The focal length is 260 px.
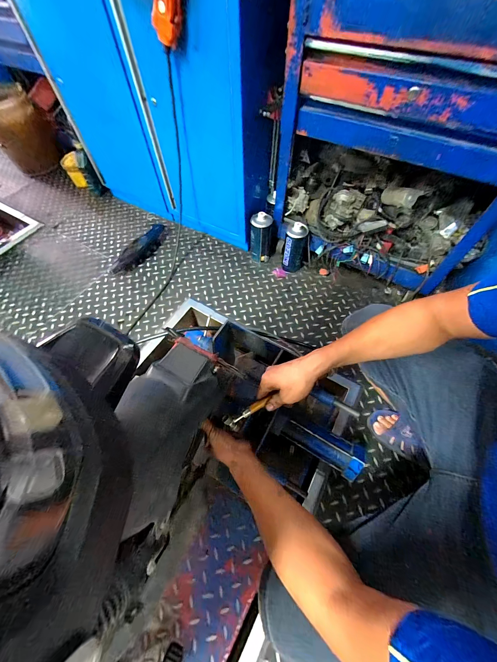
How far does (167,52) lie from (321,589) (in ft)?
3.654

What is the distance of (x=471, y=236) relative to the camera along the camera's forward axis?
73.7 centimetres

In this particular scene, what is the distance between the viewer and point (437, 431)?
0.458 metres

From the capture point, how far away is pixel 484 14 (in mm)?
471

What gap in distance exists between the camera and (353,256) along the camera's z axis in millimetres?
925

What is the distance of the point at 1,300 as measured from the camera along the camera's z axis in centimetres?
103.5

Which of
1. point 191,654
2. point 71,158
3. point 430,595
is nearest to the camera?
point 430,595

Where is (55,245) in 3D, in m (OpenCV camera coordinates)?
(-0.902, -0.397, 1.194)

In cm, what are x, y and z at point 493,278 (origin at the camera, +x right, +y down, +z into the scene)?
(78.9, -17.0, 82.3)

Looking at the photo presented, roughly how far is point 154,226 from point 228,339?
808mm

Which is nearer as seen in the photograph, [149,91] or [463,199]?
[149,91]

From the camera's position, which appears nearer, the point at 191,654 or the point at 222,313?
the point at 191,654

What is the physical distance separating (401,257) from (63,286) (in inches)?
52.43

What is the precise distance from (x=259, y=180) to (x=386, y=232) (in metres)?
0.512

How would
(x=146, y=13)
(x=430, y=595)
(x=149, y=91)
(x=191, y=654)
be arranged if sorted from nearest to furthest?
1. (x=430, y=595)
2. (x=191, y=654)
3. (x=146, y=13)
4. (x=149, y=91)

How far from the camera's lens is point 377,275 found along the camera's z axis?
0.945 metres

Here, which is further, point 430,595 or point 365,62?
point 365,62

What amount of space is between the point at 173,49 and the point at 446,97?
0.646 meters

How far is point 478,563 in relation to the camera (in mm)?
357

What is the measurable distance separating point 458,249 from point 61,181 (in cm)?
192.4

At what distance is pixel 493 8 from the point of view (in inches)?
18.33

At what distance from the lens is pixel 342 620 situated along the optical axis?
0.899ft

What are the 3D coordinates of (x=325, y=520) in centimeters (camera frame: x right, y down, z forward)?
(19.9, 49.1, 66.3)
